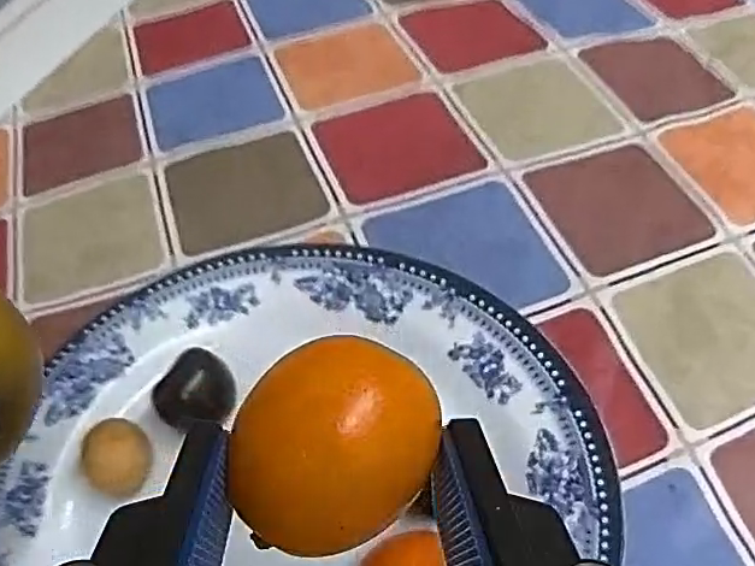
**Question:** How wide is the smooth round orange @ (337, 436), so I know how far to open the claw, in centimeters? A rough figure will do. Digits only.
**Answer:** 4

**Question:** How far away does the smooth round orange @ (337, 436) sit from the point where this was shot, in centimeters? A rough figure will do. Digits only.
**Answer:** 11

